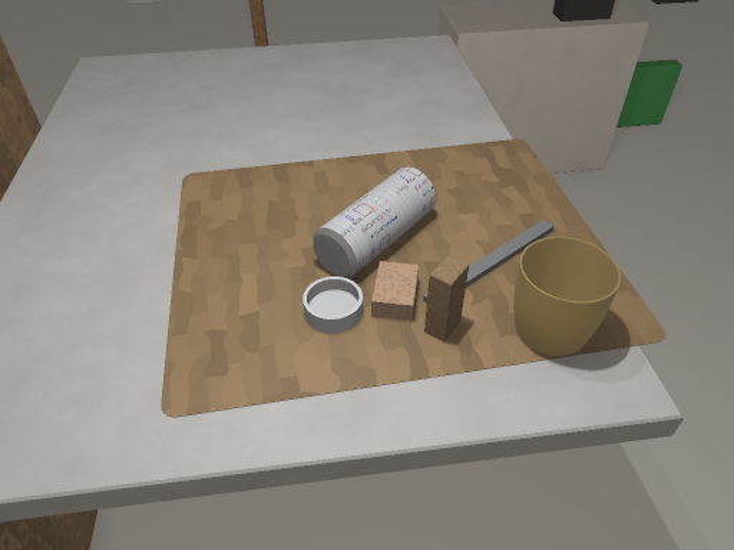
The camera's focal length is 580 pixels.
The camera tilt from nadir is 47°.
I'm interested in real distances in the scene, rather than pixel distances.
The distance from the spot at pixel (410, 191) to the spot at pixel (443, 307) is 14.8 centimetres.
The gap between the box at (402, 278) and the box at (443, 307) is 1.5 centimetres.
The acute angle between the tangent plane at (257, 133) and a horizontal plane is 0°.
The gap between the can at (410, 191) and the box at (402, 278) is 0.8 centimetres.
